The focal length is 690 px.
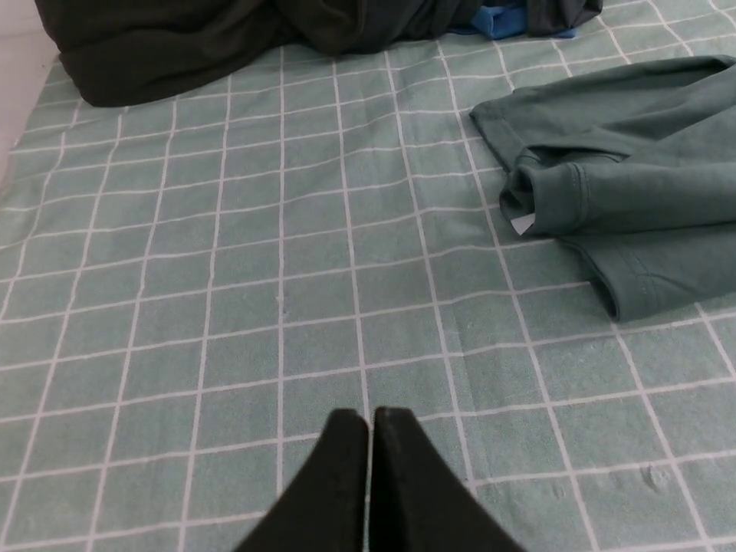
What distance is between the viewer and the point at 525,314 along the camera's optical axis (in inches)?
15.73

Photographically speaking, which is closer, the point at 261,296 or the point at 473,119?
the point at 261,296

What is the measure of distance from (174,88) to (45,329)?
0.271m

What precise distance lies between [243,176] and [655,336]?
0.311m

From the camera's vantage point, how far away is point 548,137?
0.504m

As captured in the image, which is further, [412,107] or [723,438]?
[412,107]

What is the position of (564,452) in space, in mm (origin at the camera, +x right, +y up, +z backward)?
(96, -86, -339)

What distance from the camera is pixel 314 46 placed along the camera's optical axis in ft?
2.142

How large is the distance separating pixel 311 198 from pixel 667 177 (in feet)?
0.767

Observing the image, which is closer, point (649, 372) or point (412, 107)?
point (649, 372)

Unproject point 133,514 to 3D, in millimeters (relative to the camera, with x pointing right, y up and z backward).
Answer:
(-117, -119, -343)

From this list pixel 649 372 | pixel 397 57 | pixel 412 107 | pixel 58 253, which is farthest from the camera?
pixel 397 57

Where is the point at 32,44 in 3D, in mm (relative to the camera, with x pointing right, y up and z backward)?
(-374, 259, -773)

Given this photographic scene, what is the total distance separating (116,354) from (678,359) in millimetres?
321

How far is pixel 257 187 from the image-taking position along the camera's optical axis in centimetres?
51.6

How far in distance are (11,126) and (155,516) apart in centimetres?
46.8

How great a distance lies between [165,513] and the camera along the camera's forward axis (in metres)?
0.342

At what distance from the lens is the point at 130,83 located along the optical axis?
61.1 cm

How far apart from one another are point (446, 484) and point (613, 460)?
0.274 m

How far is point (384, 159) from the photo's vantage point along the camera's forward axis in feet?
1.694

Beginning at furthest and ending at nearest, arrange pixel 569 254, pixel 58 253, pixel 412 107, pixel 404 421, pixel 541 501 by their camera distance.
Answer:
1. pixel 412 107
2. pixel 58 253
3. pixel 569 254
4. pixel 541 501
5. pixel 404 421

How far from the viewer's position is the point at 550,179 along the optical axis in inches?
15.07

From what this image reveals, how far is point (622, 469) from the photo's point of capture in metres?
0.330
